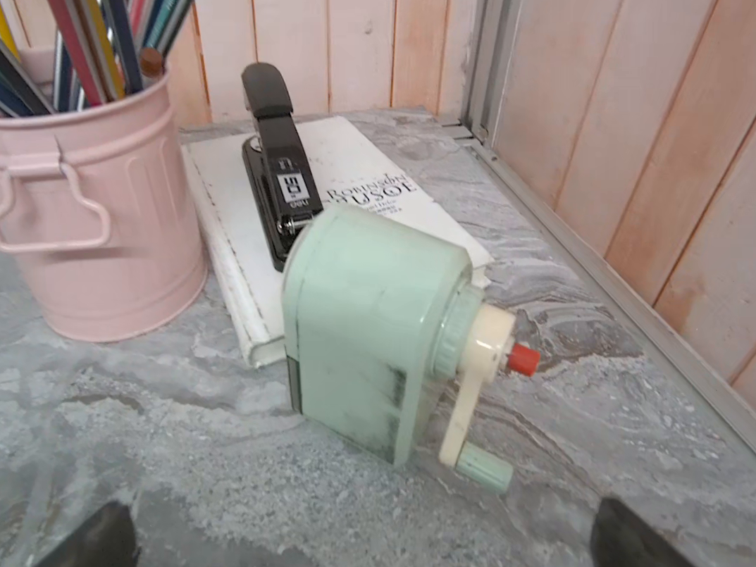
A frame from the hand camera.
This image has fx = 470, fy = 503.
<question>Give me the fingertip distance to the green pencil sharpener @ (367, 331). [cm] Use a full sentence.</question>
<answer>The gap between the jaw tips and the green pencil sharpener @ (367, 331) is about 7.5 centimetres.</answer>
